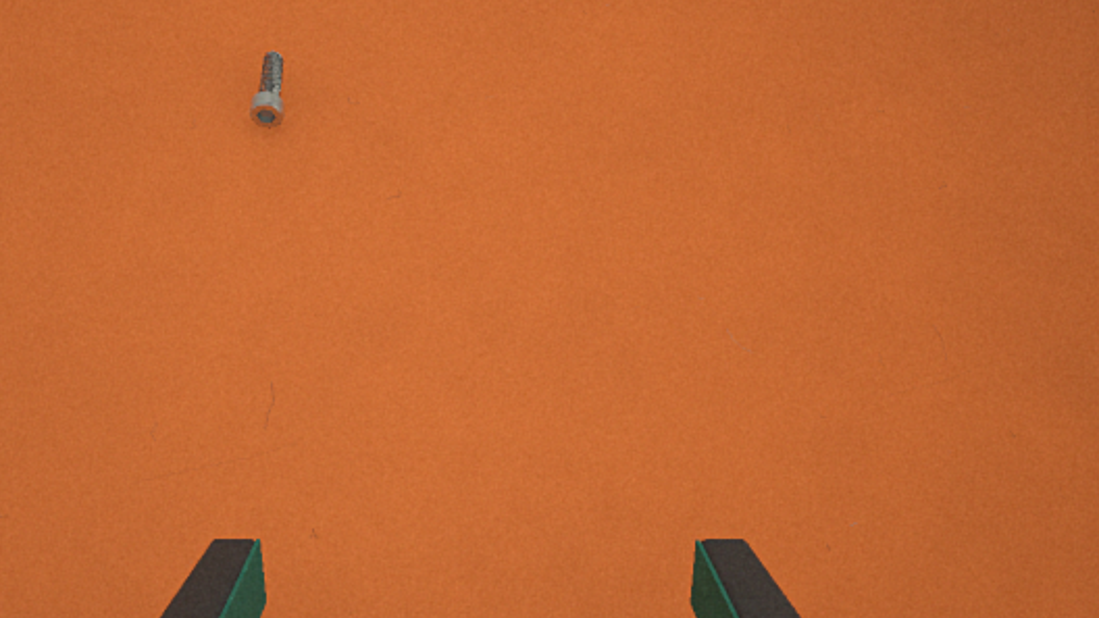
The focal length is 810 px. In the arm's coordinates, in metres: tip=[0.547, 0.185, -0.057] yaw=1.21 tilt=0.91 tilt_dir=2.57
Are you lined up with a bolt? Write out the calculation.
Bolt: pixel (267, 98)
Where the gripper would land, going straight down: (439, 612)
Gap right in the image ≈ -0.052 m
Gap up in the image ≈ 0.132 m
Image right, in the arm's axes = (cos(yaw), sin(yaw)) = (cos(1.21), sin(1.21)) = (0.353, 0.936)
Image up, in the arm's axes = (-sin(yaw), cos(yaw)) = (-0.936, 0.353)
Move = gap right × image right + gap up × image up = -0.052 × (0.353, 0.936) + 0.132 × (-0.936, 0.353) = (-0.142, -0.002) m
New position = tip + move = (0.547, 0.185) + (-0.142, -0.002) = (0.405, 0.183) m
Length of the move = √((-0.142)² + (-0.002)²) = 0.142 m
Lined up (within 0.02 m)? 0.142 ≥ 0.02, so no
